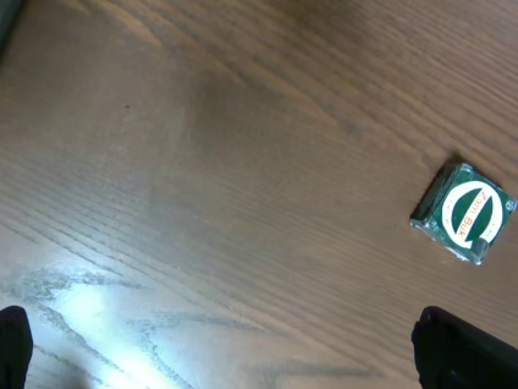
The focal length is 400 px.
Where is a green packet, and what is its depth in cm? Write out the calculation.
Pixel: (464, 209)
Edge pixels: (429, 188), (498, 234)
Apparent size = √((498 - 429)² + (234 - 188)²) = 83 px
True size ≈ 6.7 cm
Distance = focal length × true size / apparent size = 400 × 6.7 / 83 = 32.3 cm
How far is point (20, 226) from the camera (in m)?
0.308
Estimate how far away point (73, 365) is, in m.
0.317
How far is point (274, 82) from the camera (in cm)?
32.8
